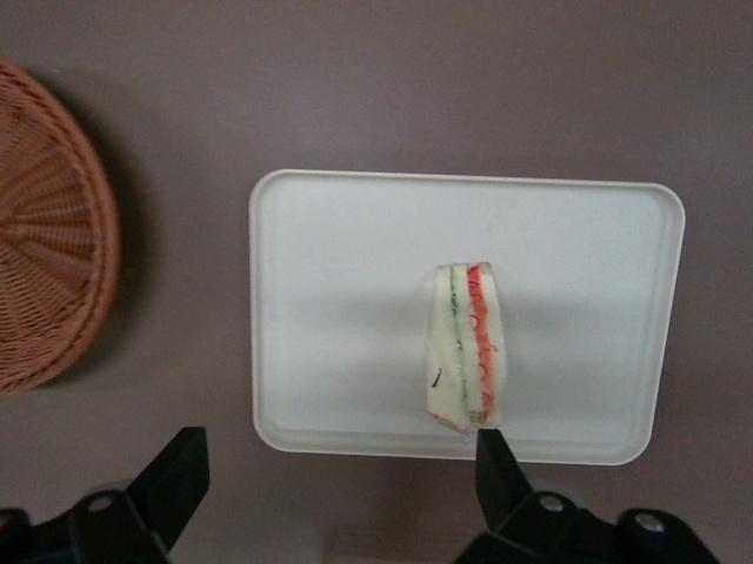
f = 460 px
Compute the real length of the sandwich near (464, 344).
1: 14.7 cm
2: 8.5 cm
1
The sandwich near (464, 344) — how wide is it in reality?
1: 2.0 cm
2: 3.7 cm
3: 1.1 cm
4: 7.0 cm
4
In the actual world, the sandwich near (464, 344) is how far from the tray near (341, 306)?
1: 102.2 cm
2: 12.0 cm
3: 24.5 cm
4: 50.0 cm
2
